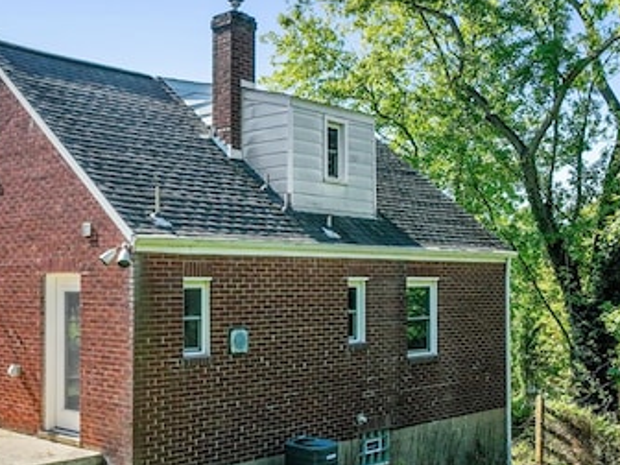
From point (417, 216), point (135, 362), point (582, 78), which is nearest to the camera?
point (135, 362)

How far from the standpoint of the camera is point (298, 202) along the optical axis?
41.4 ft

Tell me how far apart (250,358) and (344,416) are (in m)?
2.47

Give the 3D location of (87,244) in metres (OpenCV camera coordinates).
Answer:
(-3.10, 0.16, 10.09)

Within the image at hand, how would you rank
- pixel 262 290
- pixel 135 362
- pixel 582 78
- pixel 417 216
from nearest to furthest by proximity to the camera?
pixel 135 362, pixel 262 290, pixel 417 216, pixel 582 78

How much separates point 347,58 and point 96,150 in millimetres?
15940

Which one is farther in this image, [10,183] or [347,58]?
[347,58]

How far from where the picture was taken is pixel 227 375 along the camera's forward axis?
1047 centimetres

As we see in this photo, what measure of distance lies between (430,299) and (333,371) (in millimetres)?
3305

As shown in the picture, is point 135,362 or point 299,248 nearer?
point 135,362

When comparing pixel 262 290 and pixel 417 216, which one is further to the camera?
pixel 417 216

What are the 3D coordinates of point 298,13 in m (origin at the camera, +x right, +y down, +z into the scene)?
(-0.45, -7.33, 25.38)

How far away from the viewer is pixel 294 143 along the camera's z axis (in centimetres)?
1256

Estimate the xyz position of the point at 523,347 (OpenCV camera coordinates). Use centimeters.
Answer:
(789, 434, 2879)

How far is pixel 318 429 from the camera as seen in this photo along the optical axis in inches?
470

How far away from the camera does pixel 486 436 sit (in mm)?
15907

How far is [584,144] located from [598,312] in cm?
555

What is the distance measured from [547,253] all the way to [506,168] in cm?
281

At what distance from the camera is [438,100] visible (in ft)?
72.9

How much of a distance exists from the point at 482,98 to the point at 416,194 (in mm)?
5890

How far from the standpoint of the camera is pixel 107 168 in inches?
412

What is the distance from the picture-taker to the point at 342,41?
1002 inches

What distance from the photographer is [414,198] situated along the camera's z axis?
16396mm
